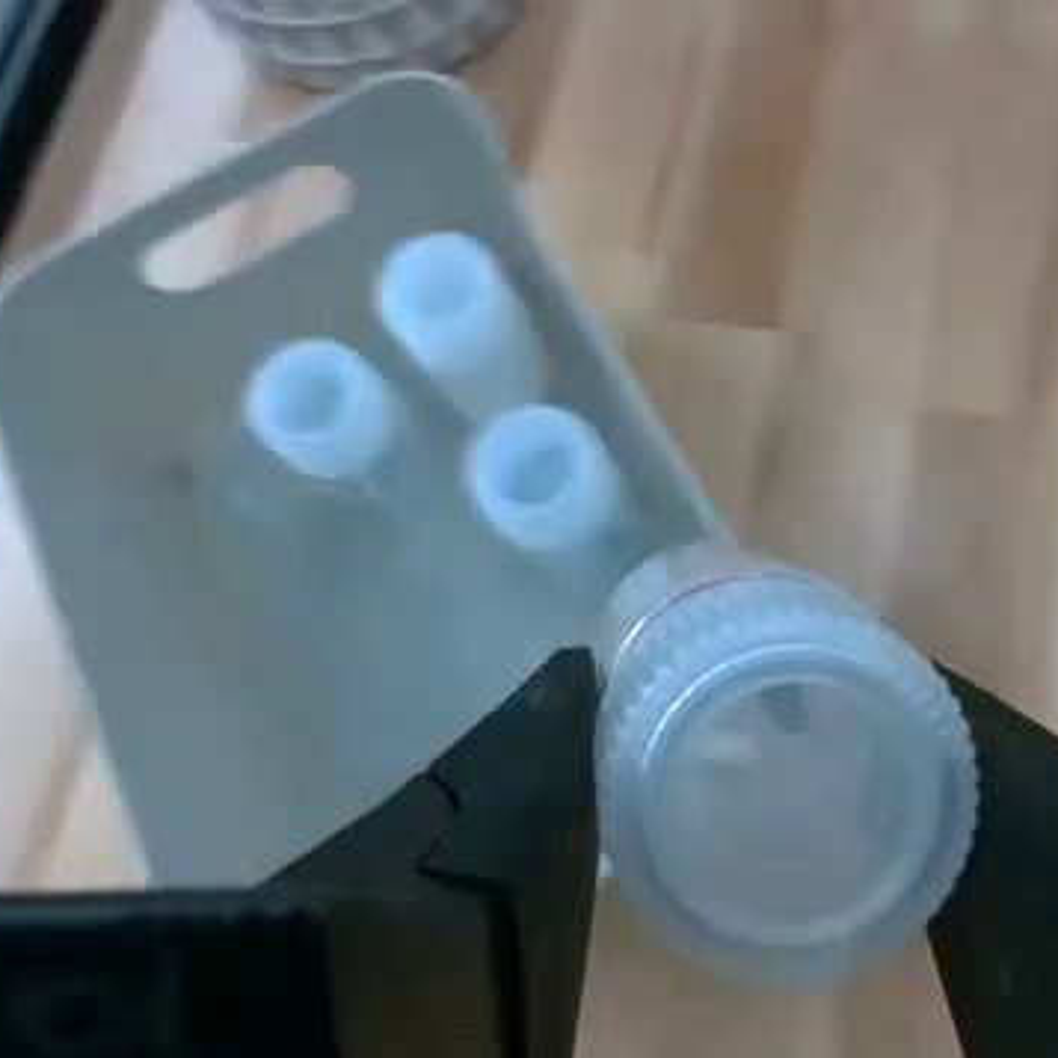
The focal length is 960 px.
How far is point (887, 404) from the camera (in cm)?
30.3
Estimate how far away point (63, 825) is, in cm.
28.6
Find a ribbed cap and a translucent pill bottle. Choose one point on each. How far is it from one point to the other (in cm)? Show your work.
Ribbed cap: at (623, 754), depth ≈ 8.5 cm
Translucent pill bottle: at (783, 792), depth ≈ 8.6 cm
Difference across the image ≈ 1.5 cm
Depth difference = 8.6 - 8.5 = 0.1 cm
Distance = sqrt(difference across the image^2 + depth difference^2) = sqrt(1.5^2 + 0.1^2) = 1.5 cm
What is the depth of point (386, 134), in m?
0.25
